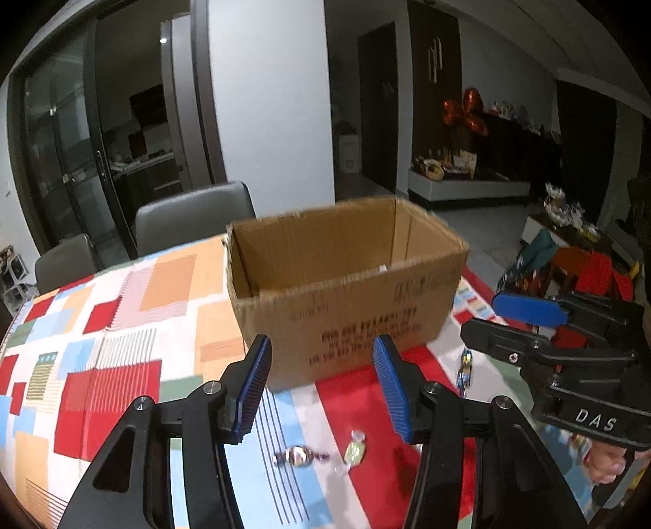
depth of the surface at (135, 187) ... 2.481 m
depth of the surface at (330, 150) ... 1.274 m
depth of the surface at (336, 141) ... 3.086 m
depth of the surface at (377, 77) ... 2.229 m
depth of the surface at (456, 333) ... 0.321 m
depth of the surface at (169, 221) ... 0.601 m
